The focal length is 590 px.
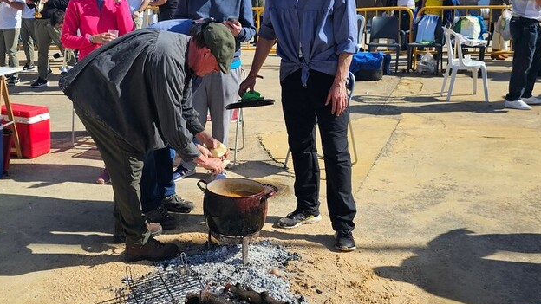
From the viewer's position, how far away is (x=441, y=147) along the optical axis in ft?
21.4

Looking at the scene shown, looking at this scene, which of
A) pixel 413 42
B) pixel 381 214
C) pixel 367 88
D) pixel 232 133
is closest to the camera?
pixel 381 214

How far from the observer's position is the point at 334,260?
4007 millimetres

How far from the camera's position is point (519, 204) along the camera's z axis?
196 inches

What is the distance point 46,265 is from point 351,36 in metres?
2.52

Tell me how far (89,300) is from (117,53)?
1458mm

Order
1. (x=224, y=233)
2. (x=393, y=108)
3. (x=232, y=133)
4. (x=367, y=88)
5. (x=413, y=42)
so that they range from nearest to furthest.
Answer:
1. (x=224, y=233)
2. (x=232, y=133)
3. (x=393, y=108)
4. (x=367, y=88)
5. (x=413, y=42)

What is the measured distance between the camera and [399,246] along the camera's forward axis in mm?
4243

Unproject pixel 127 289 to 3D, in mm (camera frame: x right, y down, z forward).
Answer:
(-863, 828, 3527)

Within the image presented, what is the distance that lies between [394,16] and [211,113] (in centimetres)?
759

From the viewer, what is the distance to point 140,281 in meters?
3.61

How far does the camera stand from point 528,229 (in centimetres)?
450

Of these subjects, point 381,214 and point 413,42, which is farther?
point 413,42

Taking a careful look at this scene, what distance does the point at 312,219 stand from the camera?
15.0ft

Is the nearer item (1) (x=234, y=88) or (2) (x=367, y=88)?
(1) (x=234, y=88)

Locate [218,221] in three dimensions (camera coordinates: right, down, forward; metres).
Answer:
(-0.32, 0.43, 3.64)

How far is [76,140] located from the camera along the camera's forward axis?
6.70 metres

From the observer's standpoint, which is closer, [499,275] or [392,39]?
[499,275]

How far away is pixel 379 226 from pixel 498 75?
759cm

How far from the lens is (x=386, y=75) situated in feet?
36.6

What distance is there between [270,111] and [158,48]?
16.4ft

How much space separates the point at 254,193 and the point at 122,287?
1.01 metres

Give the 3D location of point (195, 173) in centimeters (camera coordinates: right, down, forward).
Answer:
(-73, 21, 574)
